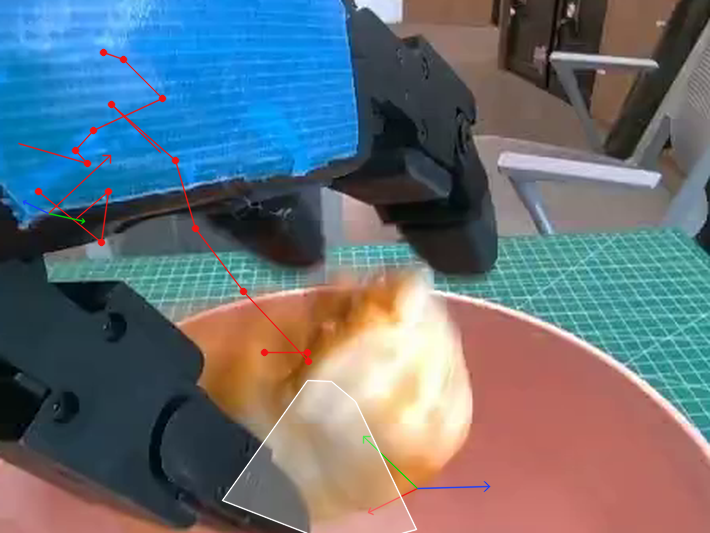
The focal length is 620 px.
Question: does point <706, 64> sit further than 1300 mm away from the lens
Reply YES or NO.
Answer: NO

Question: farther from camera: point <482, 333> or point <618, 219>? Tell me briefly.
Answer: I think point <618, 219>.

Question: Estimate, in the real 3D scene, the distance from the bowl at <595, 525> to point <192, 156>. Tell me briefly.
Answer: approx 186 mm

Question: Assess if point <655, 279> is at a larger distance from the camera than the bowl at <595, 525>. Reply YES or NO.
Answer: YES

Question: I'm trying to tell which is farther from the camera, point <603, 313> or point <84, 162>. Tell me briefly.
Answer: Probably point <603, 313>.

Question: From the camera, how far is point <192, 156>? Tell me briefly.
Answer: It's about 70 mm away.

